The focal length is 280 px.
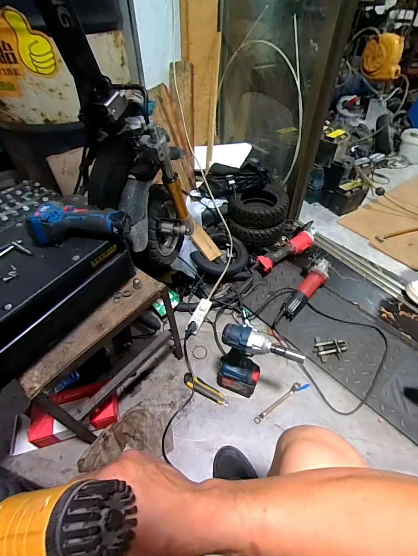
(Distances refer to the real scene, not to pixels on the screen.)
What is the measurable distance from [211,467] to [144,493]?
59.6cm

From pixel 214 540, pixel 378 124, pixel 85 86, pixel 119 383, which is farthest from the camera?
pixel 378 124

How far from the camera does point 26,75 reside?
0.893 meters

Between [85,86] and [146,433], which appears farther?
[146,433]

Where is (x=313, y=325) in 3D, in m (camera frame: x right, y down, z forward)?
(0.370, 0.170, 1.004)

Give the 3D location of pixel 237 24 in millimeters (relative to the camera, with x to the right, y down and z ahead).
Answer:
(132, -1183, 1317)

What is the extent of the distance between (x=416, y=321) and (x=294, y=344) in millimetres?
416

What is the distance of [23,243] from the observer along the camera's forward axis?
57.3 cm

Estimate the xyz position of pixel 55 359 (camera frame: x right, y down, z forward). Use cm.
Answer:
(-30.8, 16.4, 56.5)

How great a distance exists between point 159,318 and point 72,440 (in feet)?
1.499

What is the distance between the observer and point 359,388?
879mm

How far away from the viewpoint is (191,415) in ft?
2.774

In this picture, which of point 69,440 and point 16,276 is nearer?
point 16,276

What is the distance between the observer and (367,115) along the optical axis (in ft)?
6.762

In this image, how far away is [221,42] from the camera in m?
1.333

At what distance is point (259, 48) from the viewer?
136.5cm

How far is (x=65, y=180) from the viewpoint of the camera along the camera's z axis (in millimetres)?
1073

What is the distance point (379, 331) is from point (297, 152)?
75.6 centimetres

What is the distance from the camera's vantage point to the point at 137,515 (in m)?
0.239

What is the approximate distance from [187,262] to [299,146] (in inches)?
25.80

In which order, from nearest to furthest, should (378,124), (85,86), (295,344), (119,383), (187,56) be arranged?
1. (85,86)
2. (119,383)
3. (295,344)
4. (187,56)
5. (378,124)

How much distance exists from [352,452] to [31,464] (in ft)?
2.656
